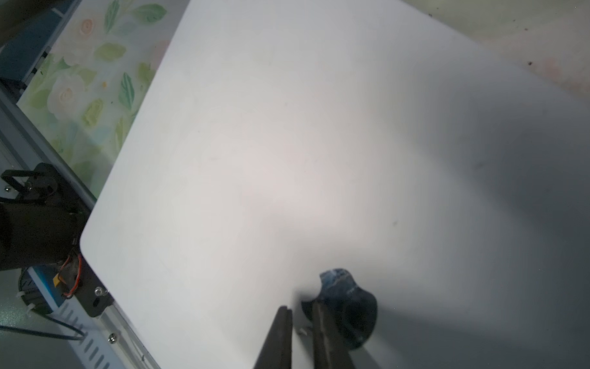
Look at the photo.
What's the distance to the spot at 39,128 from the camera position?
approximately 32 cm
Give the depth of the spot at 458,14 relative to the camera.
approximately 21 cm
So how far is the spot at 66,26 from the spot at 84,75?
approximately 9 cm
